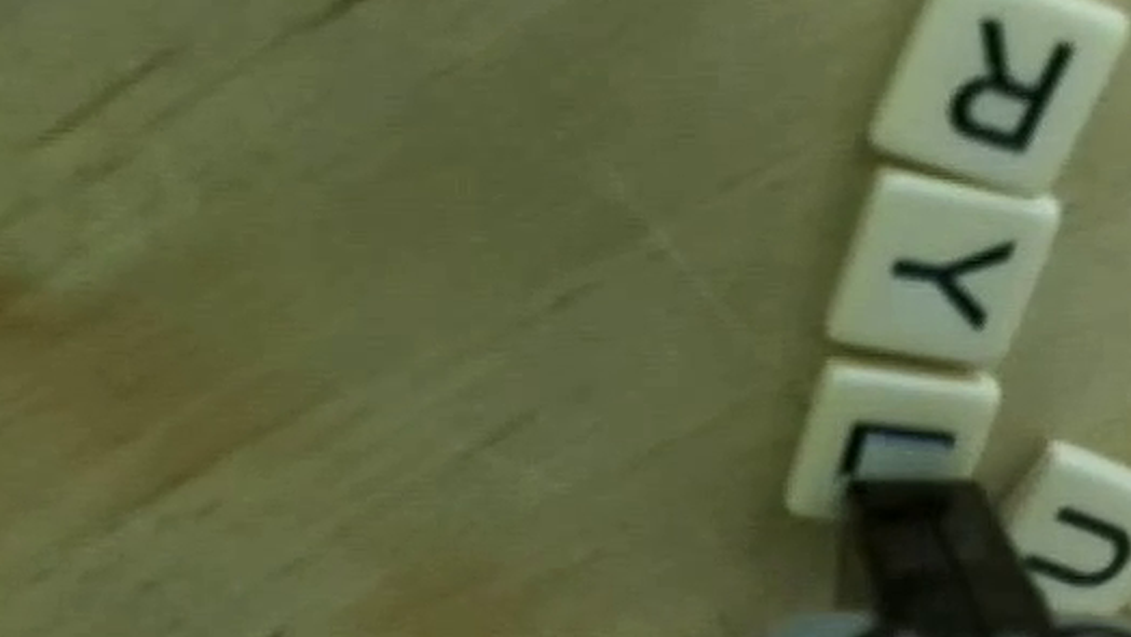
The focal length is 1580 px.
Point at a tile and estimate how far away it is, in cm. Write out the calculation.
Pixel: (1006, 61)
Edges: (907, 45), (1089, 113)
Size in the image = √((1089 − 907)² + (113 − 45)²) = 194 px
Real size ≈ 1.9 cm
Distance from the camera = focal length × real size ÷ size in the image = 1580 × 1.9 ÷ 194 = 15.5 cm
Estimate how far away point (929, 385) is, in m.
0.16
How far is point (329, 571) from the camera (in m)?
0.17
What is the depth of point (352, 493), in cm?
16.9
